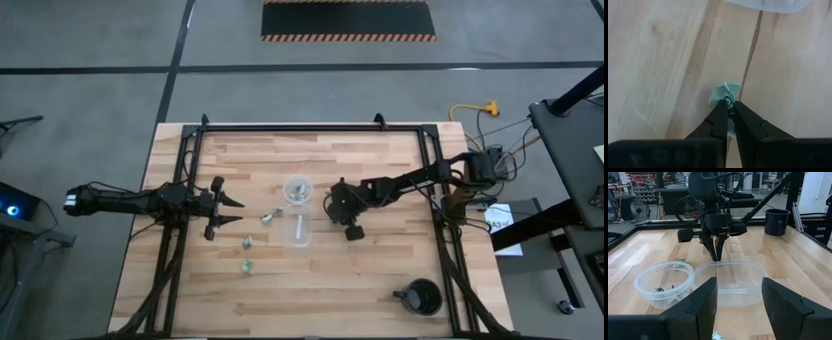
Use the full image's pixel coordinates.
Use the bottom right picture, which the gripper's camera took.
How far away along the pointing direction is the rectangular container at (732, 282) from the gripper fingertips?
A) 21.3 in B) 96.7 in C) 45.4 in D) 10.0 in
D
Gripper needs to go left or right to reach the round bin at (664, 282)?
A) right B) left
B
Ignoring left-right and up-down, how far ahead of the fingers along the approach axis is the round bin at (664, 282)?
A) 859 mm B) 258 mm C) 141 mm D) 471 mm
B
